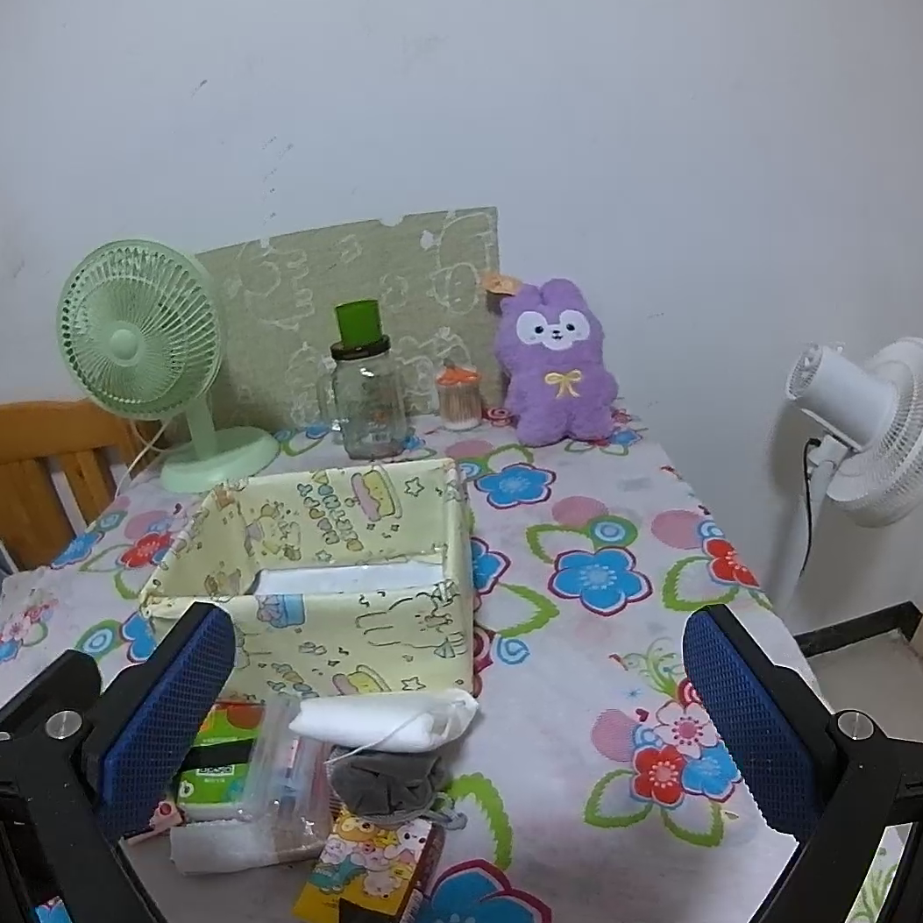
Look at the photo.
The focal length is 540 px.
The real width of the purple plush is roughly 118 mm.
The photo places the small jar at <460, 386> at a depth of 673 mm.
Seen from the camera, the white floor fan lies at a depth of 569 mm.
